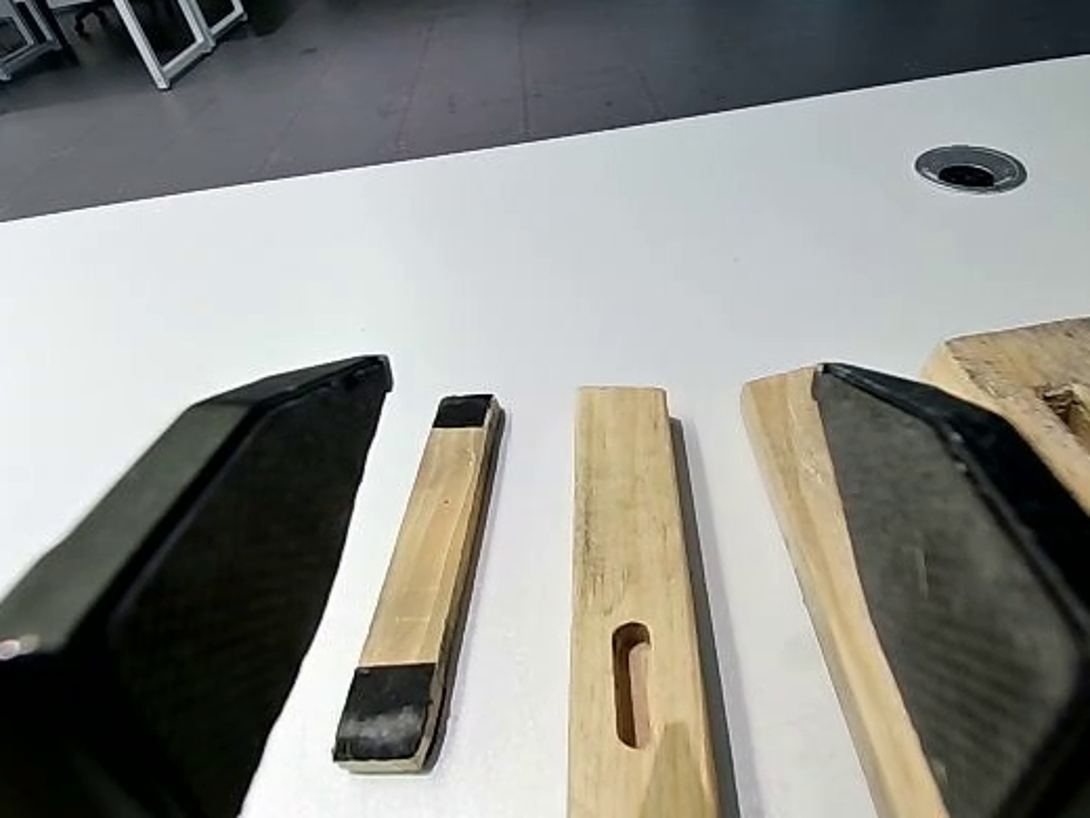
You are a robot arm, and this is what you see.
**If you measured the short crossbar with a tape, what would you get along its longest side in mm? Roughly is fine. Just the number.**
131

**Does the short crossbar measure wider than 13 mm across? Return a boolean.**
True

